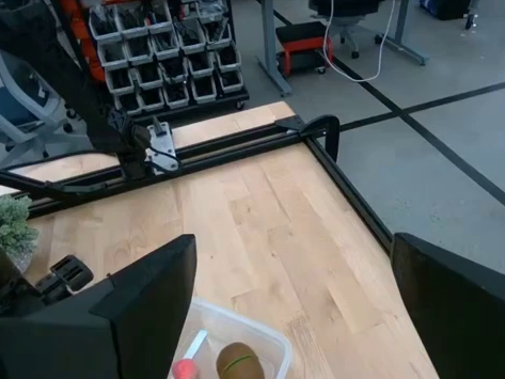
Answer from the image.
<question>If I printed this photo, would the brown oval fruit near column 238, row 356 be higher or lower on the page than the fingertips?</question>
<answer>lower</answer>
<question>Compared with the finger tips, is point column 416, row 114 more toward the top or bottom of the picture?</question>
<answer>top</answer>
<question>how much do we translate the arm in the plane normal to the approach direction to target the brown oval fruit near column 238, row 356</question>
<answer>left: 3.6 cm, down: 27.7 cm</answer>
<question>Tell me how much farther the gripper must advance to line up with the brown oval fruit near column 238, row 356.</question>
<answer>22.0 cm</answer>
